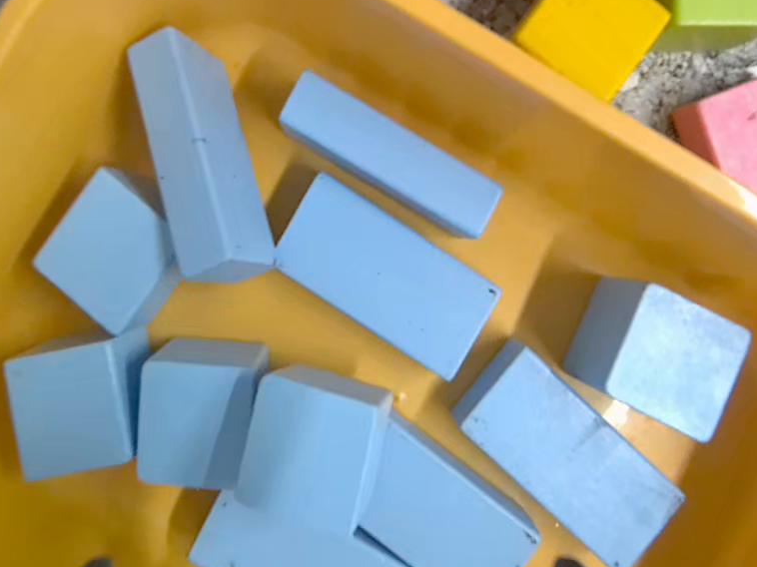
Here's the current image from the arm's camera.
how wide the long blue block at <520, 410> is?

approximately 2.7 cm

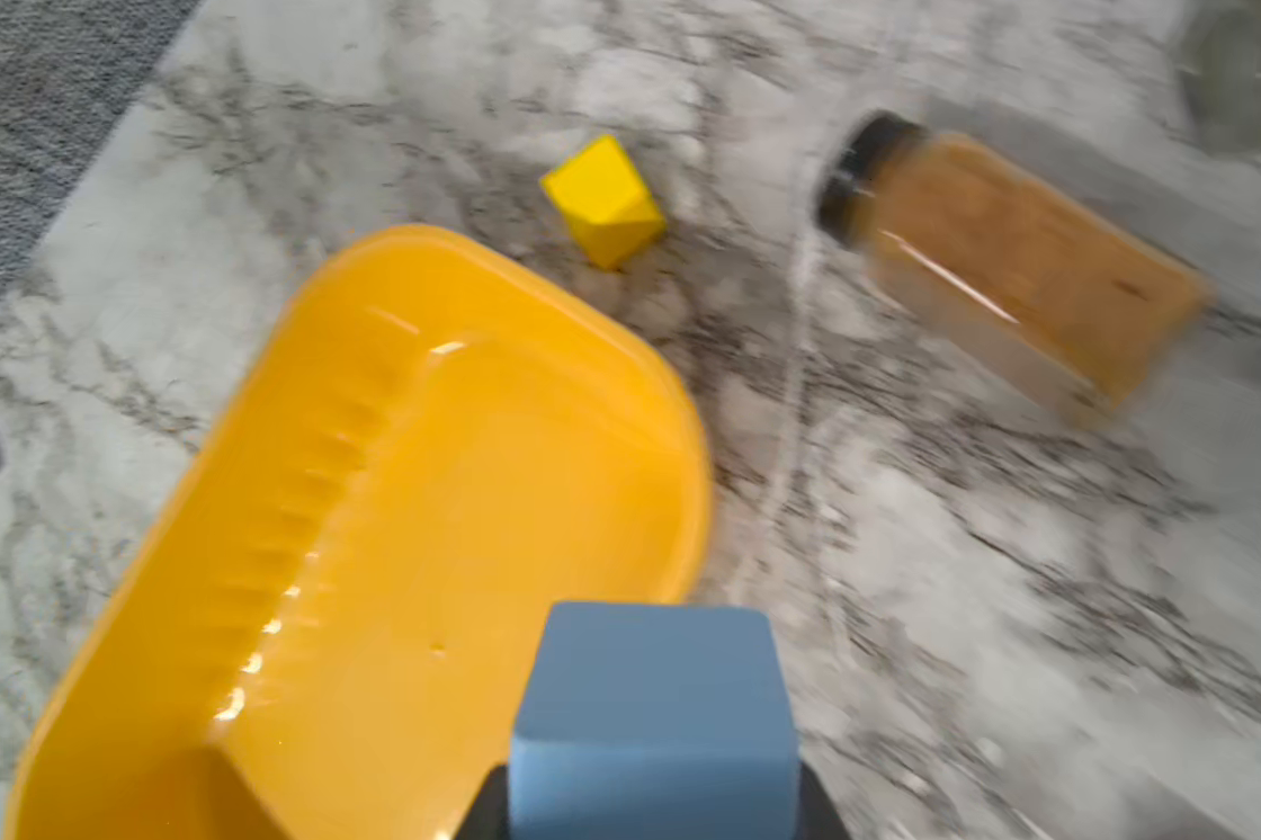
how wide the yellow cube at <600, 195> is?

approximately 3.2 cm

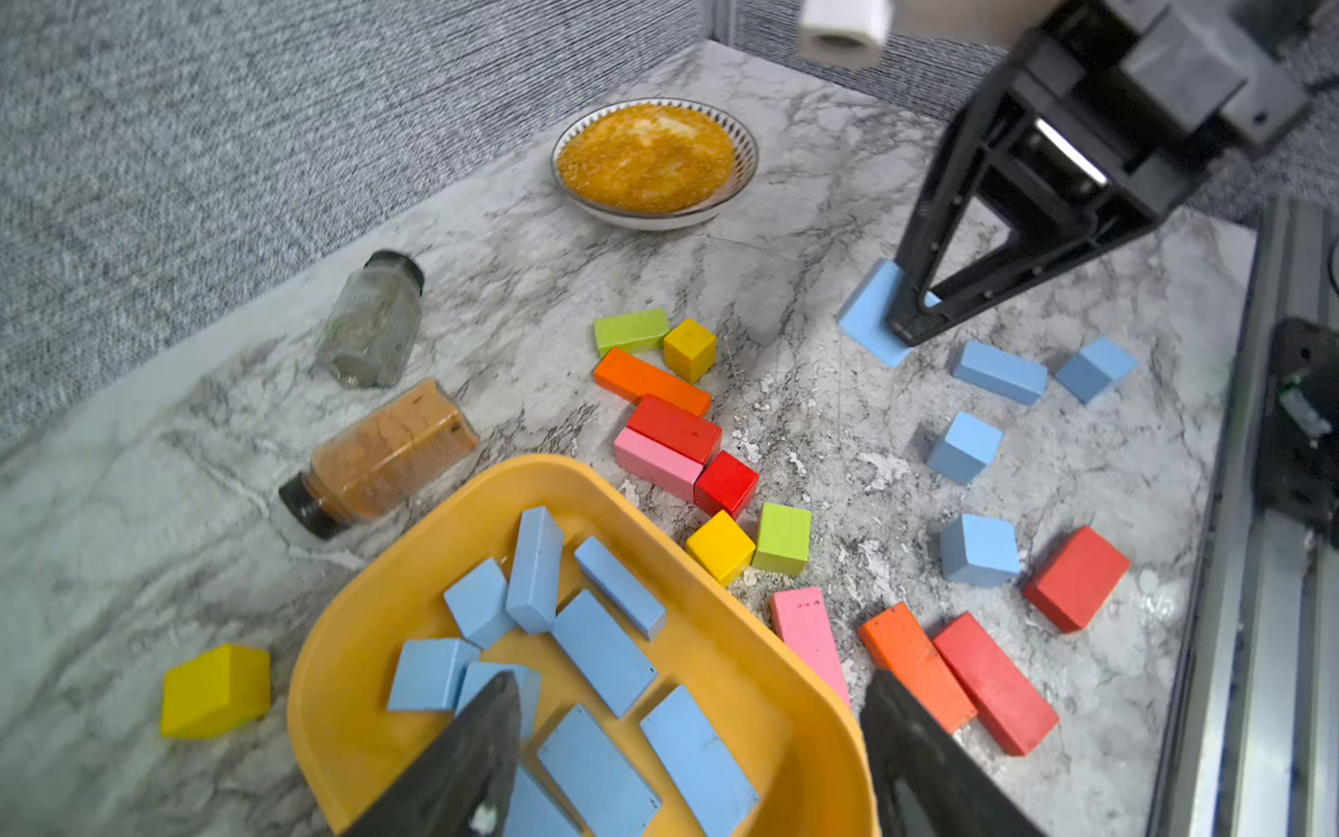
how wide the red block at <1020, 719> is?

approximately 3.0 cm

